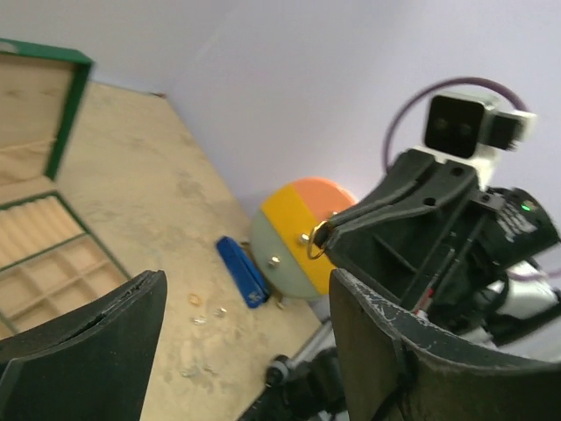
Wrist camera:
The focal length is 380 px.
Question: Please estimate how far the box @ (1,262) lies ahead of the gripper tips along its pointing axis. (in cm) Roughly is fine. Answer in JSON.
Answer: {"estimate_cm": 13}

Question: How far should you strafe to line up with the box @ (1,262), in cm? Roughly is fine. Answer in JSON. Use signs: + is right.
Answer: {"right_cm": -26}

